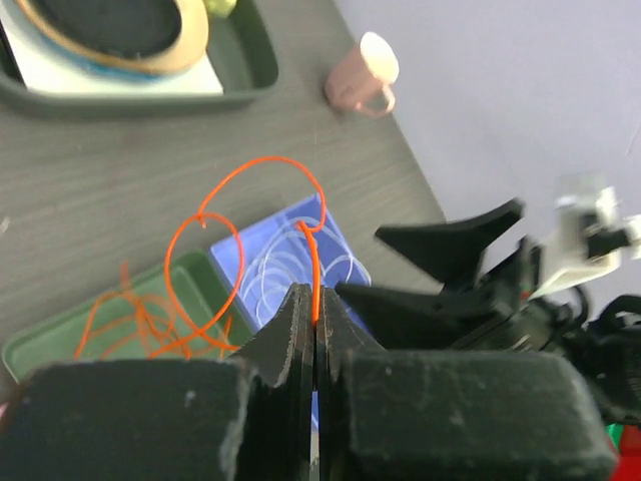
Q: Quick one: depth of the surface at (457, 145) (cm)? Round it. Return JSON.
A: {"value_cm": 78}
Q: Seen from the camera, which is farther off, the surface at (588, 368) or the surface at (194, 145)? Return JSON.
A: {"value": "surface at (194, 145)"}
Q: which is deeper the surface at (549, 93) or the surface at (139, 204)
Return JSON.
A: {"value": "surface at (549, 93)"}
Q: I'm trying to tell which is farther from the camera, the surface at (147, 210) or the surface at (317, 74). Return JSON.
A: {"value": "surface at (317, 74)"}
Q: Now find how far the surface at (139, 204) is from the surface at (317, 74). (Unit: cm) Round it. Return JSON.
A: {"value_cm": 41}
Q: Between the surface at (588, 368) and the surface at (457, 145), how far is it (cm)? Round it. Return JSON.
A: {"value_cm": 60}
